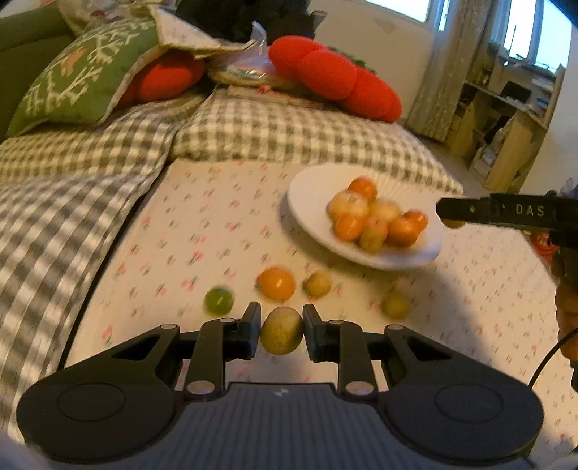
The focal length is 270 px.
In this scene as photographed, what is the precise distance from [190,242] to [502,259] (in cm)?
52.2

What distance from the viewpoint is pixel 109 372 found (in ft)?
0.192

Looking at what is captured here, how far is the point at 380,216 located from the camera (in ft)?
1.051

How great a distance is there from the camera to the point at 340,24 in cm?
159.9

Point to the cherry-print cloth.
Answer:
(202, 231)

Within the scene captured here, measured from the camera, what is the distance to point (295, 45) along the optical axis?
0.476 metres

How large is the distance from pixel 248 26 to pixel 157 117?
2.754 feet

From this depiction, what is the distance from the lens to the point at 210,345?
82 millimetres

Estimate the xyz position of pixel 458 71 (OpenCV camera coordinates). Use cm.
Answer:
(150.9, -149.1, 153.2)

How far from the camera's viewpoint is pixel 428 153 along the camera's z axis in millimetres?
510

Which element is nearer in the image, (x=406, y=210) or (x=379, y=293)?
(x=379, y=293)

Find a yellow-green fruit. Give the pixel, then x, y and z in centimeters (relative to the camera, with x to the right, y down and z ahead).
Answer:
(282, 335), at (0.1, 4.5, 13.3)

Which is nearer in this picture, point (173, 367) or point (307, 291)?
point (173, 367)

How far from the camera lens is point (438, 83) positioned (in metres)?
1.653

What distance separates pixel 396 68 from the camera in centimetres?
181.5

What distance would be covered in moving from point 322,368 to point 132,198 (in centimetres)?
27.9

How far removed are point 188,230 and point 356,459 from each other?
1.011ft

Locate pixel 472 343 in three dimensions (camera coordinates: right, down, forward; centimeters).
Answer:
(22.6, 11.3, 24.3)

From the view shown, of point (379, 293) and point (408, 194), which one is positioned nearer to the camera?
point (379, 293)
